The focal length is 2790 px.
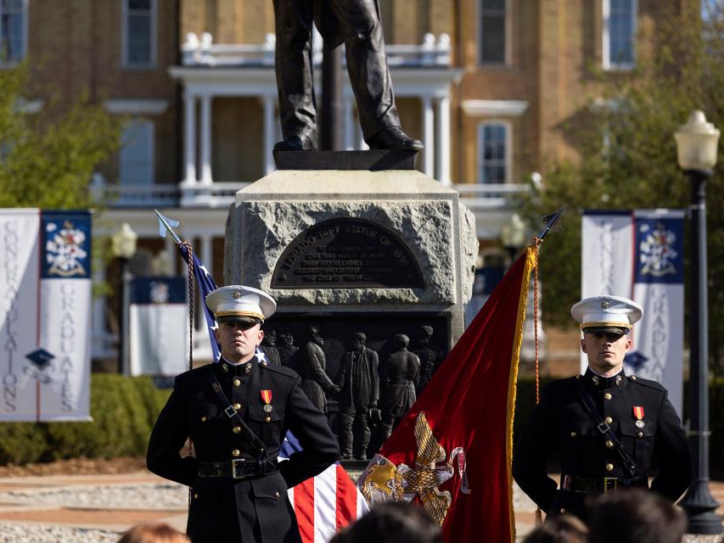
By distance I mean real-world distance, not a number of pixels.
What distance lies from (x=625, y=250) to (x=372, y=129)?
40.8ft

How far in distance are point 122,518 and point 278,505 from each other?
1425 cm

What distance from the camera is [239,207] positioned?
14.5m

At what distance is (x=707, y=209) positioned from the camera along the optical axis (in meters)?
42.8

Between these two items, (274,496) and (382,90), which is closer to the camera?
(274,496)

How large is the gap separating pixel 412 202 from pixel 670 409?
291 cm

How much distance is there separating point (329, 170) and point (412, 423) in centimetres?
212

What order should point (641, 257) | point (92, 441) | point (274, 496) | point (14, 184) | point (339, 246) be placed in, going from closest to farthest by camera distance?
1. point (274, 496)
2. point (339, 246)
3. point (641, 257)
4. point (92, 441)
5. point (14, 184)

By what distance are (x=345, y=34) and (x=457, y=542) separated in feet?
11.3

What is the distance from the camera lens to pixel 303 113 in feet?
51.1

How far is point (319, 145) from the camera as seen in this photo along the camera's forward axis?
121 ft

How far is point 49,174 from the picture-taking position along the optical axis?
52675 mm

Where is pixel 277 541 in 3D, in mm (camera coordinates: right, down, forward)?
(-351, 1118, 11542)

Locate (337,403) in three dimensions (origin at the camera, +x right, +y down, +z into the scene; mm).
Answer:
(-126, 673, 14246)

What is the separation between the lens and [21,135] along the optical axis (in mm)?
53953

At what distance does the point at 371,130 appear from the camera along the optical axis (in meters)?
15.2

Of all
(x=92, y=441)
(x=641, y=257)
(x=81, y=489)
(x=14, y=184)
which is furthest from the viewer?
(x=14, y=184)

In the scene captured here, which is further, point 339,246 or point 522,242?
point 522,242

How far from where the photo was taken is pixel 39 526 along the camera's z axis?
23.4 metres

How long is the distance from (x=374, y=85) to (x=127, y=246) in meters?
34.6

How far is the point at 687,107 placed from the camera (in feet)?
152

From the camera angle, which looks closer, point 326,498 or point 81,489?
point 326,498

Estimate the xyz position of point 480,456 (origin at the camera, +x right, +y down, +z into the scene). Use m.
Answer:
(0.56, 0.87, 13.08)
